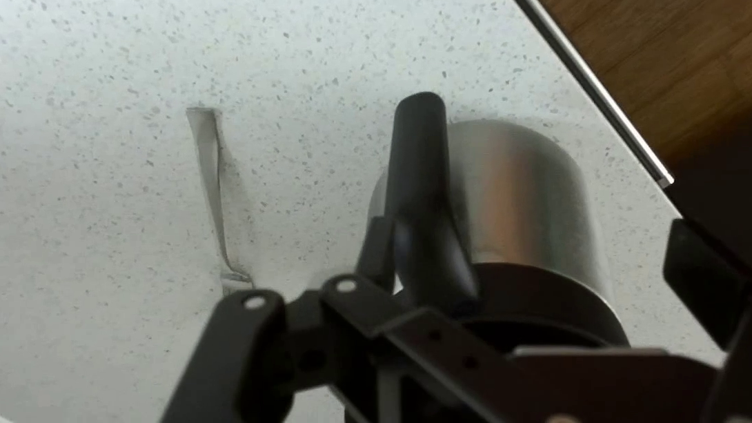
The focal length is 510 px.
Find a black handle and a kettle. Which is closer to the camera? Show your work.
Black handle: pixel (432, 265), depth ≈ 19.2 cm
Kettle: pixel (479, 197), depth ≈ 26.9 cm
Depths: 19.2 < 26.9
Closer: black handle
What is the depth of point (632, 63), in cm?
117.8
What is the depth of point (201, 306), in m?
0.42
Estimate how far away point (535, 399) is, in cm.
7.2
